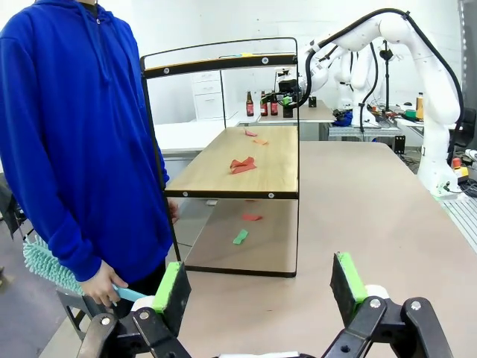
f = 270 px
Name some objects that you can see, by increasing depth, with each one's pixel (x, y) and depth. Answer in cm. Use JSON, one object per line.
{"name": "red paper scrap", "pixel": [238, 169], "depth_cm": 44.5}
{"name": "red paper scrap", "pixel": [235, 163], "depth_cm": 46.1}
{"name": "green paper scrap", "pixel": [243, 233], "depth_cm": 55.7}
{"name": "red paper scrap", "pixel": [246, 217], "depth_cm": 61.9}
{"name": "yellow bottle", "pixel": [419, 109], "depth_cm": 188.0}
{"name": "white drawer cabinet", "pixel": [206, 86], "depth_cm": 194.0}
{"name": "brown glass bottle", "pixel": [249, 102], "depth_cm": 229.8}
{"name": "brown glass bottle", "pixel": [264, 109], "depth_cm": 235.2}

